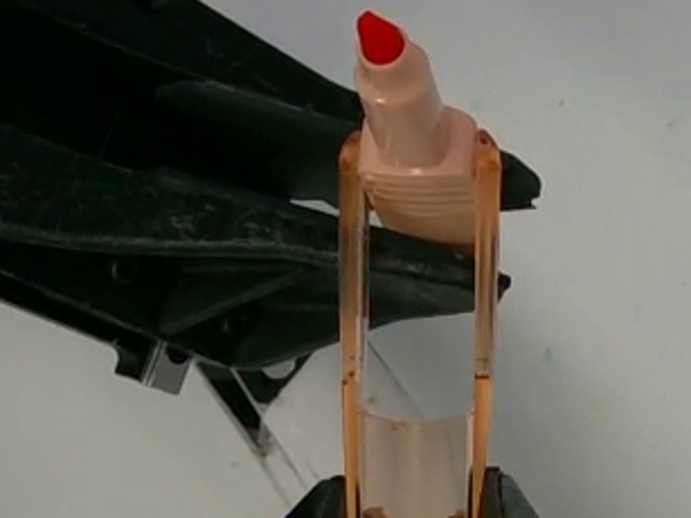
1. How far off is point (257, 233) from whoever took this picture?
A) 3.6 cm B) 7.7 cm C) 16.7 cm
C)
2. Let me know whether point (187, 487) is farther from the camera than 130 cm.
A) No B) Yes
A)
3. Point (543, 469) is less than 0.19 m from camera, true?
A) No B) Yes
A)
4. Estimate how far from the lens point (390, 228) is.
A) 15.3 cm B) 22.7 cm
A)
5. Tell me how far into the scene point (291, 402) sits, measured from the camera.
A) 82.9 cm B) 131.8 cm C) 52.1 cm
C)
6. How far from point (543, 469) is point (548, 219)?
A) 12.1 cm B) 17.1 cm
A)
